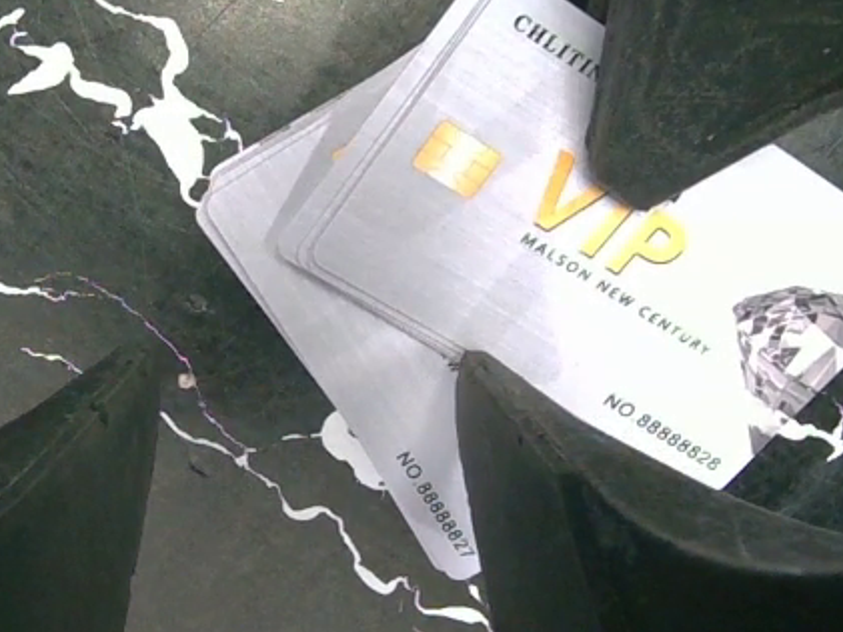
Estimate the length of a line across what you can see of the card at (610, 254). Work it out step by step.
Real span ≈ 8.5 cm
Endpoints: (401, 110), (814, 395)
Span in the image = sqrt((814 - 401)^2 + (395 - 110)^2) = 502 px
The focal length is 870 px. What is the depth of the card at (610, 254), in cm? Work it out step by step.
Distance = focal length * real span / span in the image = 870 * 8.5 / 502 = 14.7 cm
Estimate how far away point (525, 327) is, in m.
0.15
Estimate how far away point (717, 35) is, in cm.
10.5
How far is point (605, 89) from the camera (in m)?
0.12
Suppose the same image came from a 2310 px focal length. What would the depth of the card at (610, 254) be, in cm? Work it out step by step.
Distance = focal length * real span / span in the image = 2310 * 8.5 / 502 = 39.1 cm
